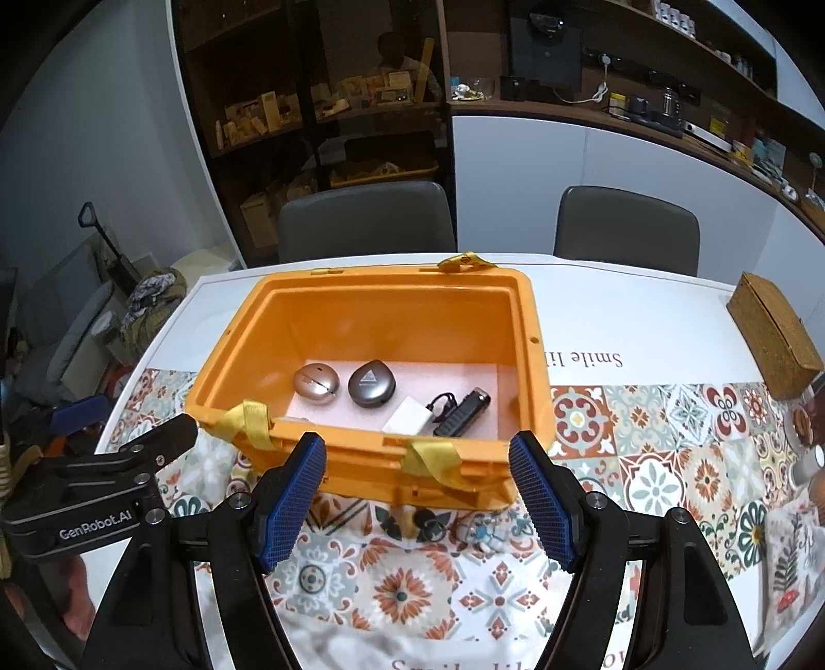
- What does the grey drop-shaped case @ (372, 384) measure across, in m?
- ~0.055 m
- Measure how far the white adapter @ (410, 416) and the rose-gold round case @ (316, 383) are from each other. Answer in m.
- ~0.125 m
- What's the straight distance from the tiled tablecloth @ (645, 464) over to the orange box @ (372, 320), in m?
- ~0.364 m
